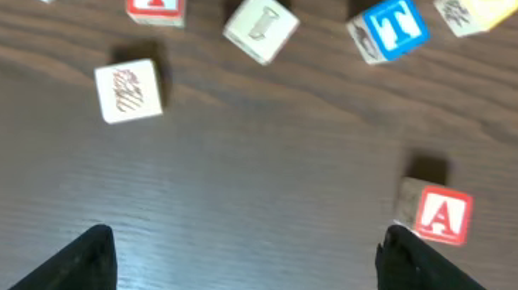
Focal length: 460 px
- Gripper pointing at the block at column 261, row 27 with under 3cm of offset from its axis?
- Yes.
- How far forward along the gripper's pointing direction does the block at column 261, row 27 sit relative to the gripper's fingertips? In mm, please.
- Approximately 172mm.
